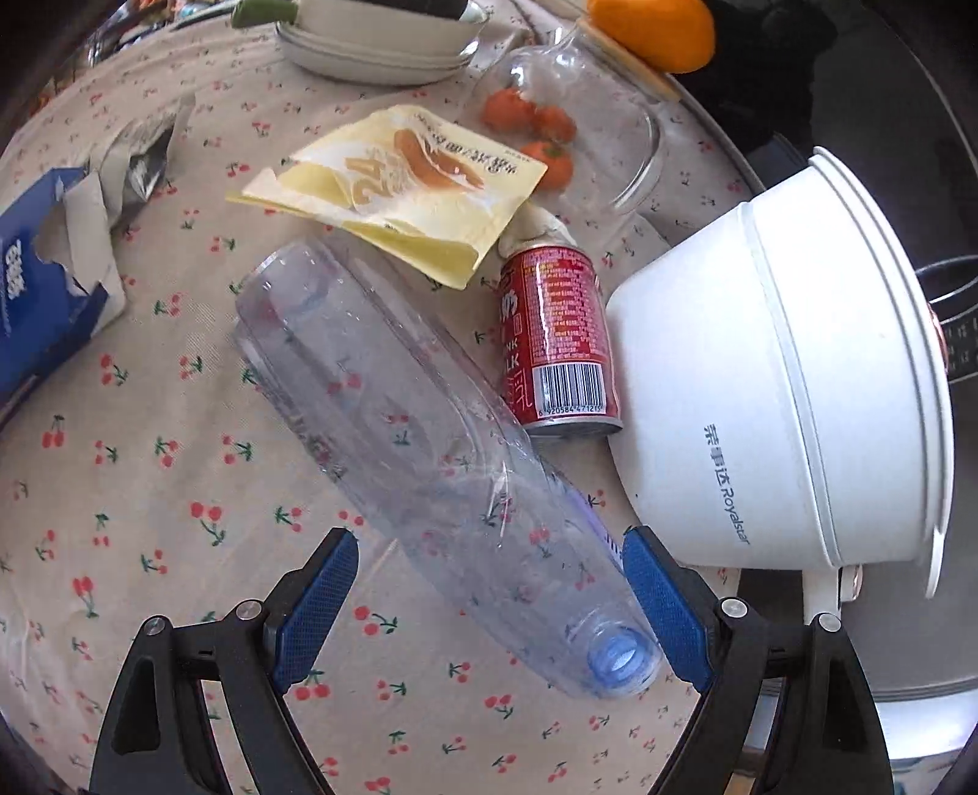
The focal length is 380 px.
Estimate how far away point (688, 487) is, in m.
0.150
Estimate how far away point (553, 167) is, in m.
0.199
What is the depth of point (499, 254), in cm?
18.5
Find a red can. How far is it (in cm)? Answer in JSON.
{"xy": [558, 373], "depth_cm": 14.4}
